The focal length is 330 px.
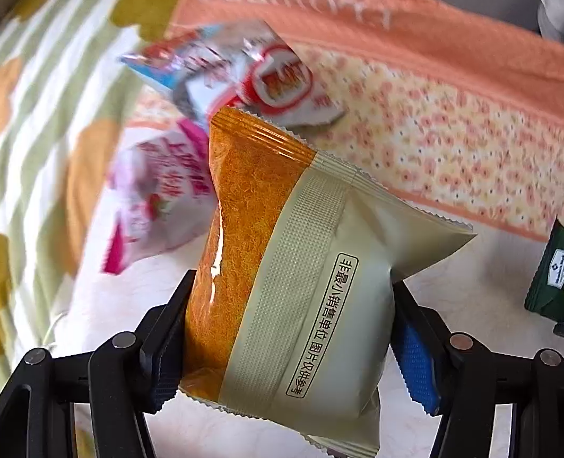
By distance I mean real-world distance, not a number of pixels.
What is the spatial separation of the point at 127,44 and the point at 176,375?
2.126 ft

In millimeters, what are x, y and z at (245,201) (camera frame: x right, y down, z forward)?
(-10, -8, 92)

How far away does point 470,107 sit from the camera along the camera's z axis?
0.240m

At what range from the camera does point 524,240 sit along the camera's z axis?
0.741 ft

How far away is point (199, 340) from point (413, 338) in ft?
0.201

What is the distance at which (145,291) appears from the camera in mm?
248

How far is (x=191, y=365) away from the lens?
91 mm

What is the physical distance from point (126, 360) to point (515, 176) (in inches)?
11.68

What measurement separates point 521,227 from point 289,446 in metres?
0.261

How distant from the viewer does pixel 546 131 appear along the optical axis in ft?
0.742

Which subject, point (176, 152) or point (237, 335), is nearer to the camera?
point (237, 335)

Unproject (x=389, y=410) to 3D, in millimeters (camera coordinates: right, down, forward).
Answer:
(80, 141, 214)

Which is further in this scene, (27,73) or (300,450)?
(27,73)

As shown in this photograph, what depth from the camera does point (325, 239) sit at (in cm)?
8.9

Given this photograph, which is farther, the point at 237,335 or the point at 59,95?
the point at 59,95

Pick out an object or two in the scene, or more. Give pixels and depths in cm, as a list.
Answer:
- orange floral cloth (453, 82): 24.4 cm
- red-and-white packet (278, 82): 19.3 cm

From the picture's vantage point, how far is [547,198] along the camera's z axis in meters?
0.221

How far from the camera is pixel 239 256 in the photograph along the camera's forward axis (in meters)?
0.090
